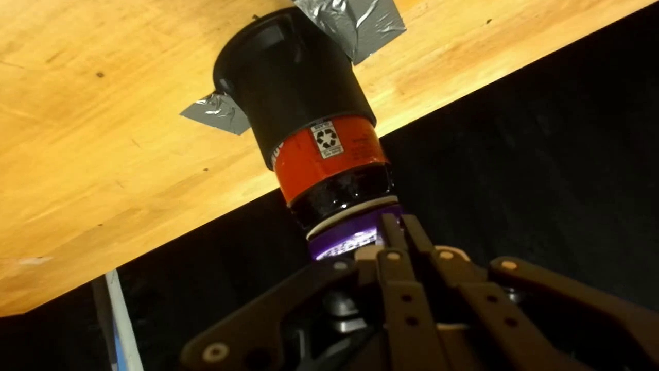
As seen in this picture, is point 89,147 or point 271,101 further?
point 89,147

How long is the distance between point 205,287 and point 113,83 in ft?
2.58

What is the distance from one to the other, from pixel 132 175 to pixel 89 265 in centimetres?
31.2

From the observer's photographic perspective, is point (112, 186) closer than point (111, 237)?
Yes

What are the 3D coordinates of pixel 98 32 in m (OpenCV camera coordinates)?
(-0.116, -0.077, 0.189)

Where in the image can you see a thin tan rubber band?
[351,209]

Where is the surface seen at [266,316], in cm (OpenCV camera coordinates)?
(-1.6, 3.3, 9.7)

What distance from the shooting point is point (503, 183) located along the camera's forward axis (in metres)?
0.76

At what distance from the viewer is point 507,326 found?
87 mm

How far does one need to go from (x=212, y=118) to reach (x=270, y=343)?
0.25 metres

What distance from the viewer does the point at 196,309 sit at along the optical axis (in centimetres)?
91.9

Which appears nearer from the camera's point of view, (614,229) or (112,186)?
(112,186)

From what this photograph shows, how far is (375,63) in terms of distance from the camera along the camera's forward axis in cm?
32.8

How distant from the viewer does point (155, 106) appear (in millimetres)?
262

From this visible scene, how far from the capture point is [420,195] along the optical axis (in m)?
0.80

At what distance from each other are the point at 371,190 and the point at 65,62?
0.588 ft

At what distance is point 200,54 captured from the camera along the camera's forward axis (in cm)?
23.2

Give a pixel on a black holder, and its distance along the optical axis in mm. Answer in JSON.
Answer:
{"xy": [296, 77], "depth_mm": 233}

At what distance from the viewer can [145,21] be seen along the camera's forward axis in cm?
19.4
